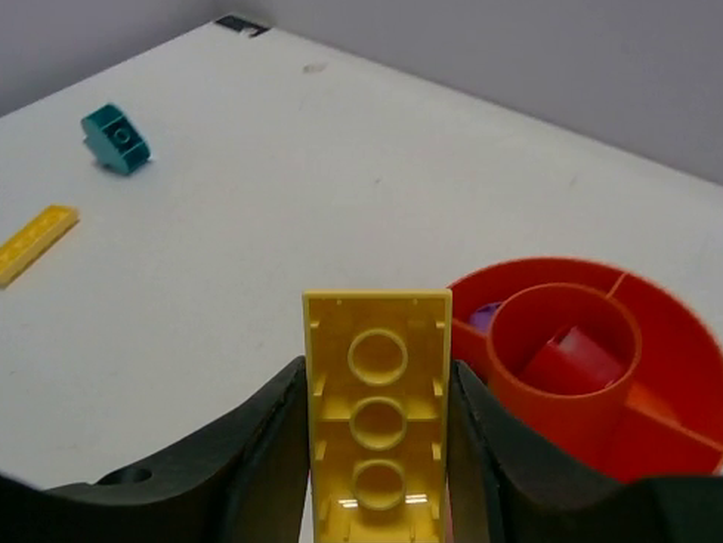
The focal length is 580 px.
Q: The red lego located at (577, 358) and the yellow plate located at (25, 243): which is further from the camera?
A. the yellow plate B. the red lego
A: A
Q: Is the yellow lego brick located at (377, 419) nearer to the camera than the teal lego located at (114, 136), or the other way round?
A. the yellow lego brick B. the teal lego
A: A
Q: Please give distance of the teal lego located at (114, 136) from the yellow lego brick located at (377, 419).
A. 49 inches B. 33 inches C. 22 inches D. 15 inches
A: C
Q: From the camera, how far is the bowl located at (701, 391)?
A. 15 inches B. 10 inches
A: B
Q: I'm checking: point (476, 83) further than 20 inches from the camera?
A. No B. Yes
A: B
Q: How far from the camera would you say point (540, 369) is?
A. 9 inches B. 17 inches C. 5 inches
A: A
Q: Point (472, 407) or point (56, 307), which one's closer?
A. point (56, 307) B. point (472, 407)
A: B
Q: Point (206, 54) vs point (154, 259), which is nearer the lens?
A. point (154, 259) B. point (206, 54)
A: A
